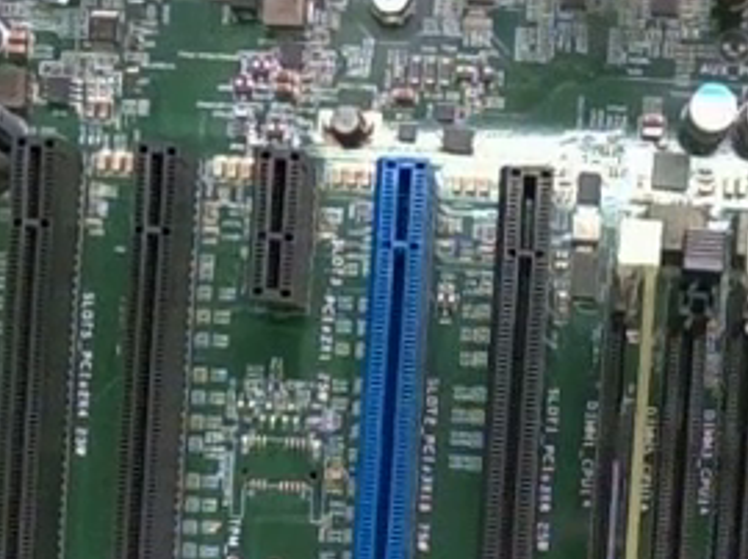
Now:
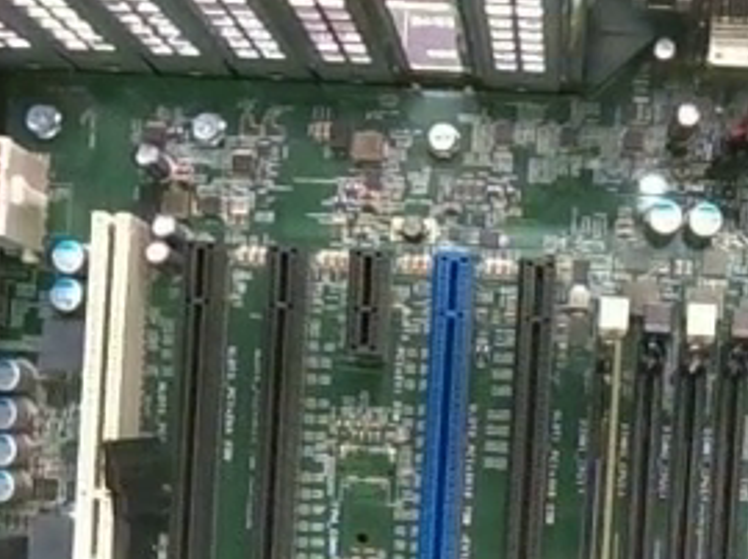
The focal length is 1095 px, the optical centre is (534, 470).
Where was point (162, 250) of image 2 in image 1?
out of view
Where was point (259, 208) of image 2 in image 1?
[127, 95]
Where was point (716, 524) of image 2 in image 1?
out of view
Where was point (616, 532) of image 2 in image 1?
out of view
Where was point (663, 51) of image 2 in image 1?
out of view
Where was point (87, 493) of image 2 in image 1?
out of view
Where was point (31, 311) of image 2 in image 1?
out of view
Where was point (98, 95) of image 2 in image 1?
out of view
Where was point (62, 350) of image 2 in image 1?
out of view
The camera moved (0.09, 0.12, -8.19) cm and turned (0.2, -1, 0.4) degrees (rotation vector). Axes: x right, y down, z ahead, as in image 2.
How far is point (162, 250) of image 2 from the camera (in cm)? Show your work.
In image 1: out of view, so can't triangulate
Depth by eye ≈ 26.2 cm
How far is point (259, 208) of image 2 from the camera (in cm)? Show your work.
In image 1: (127, 95)
Lens distortion: small
With the camera's turn undone = (127, 95) rotated by (-0.2, 1, -0.4) degrees = (147, 104)
Disparity in x = 147 − 259 = -112 px
Pixels from centre = 147 − 534 = -387 px
Depth = (focal length × move right − pixels from centre × move ahead) ÷ disparity = (1095 × 0.09 − (-387) × (-8.19)) ÷ (-112) = (98.55 − 3169.53) ÷ (-112) = -3070.98 ÷ (-112) = 27.4 cm
